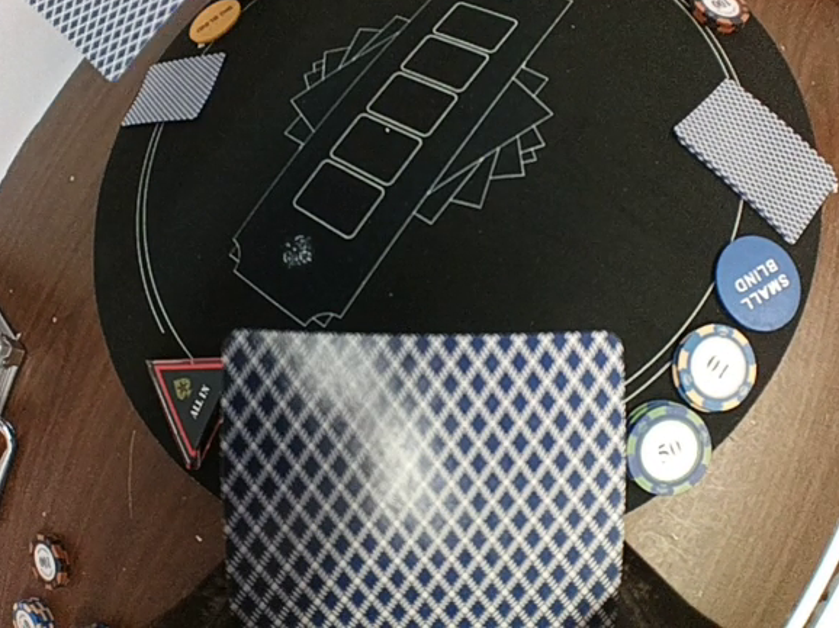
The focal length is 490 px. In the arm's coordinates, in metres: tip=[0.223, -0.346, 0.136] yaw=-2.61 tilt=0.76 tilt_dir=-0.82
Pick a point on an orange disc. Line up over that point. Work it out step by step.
Orange disc: at (214, 21)
Where the gripper would land: (433, 547)
Offset right in the picture ≈ -0.203 m
Offset up in the picture ≈ 0.334 m
Picture right, in the arm's axes = (cos(yaw), sin(yaw)) = (cos(-2.61), sin(-2.61)) = (-0.862, -0.507)
Picture up, in the arm's axes = (-sin(yaw), cos(yaw)) = (0.507, -0.862)
Move = offset right × picture right + offset up × picture up = -0.203 × (-0.862, -0.507) + 0.334 × (0.507, -0.862) = (0.344, -0.185) m
New position = tip + move = (0.223, -0.346) + (0.344, -0.185) = (0.567, -0.531) m
Length of the move = √(0.344² + (-0.185)²) = 0.391 m
Lined up already (within 0.02 m)? 0.391 ≥ 0.02, so no
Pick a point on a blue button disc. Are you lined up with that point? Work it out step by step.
Blue button disc: at (756, 280)
Where the gripper would land: (433, 547)
Offset right in the picture ≈ 0.137 m
Offset up in the picture ≈ 0.091 m
Picture right, in the arm's axes = (cos(yaw), sin(yaw)) = (cos(-2.61), sin(-2.61)) = (-0.862, -0.507)
Picture up, in the arm's axes = (-sin(yaw), cos(yaw)) = (0.507, -0.862)
Move = offset right × picture right + offset up × picture up = 0.137 × (-0.862, -0.507) + 0.091 × (0.507, -0.862) = (-0.072, -0.148) m
New position = tip + move = (0.223, -0.346) + (-0.072, -0.148) = (0.151, -0.494) m
Length of the move = √((-0.072)² + (-0.148)²) = 0.165 m
Lined up (within 0.02 m)? 0.165 ≥ 0.02, so no
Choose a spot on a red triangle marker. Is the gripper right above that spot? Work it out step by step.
Red triangle marker: at (186, 399)
Where the gripper would land: (433, 547)
Offset right in the picture ≈ -0.160 m
Offset up in the picture ≈ 0.041 m
Picture right, in the arm's axes = (cos(yaw), sin(yaw)) = (cos(-2.61), sin(-2.61)) = (-0.862, -0.507)
Picture up, in the arm's axes = (-sin(yaw), cos(yaw)) = (0.507, -0.862)
Move = offset right × picture right + offset up × picture up = -0.160 × (-0.862, -0.507) + 0.041 × (0.507, -0.862) = (0.159, 0.046) m
New position = tip + move = (0.223, -0.346) + (0.159, 0.046) = (0.382, -0.300) m
Length of the move = √(0.159² + 0.046²) = 0.166 m
Lined up (within 0.02 m)? 0.166 ≥ 0.02, so no
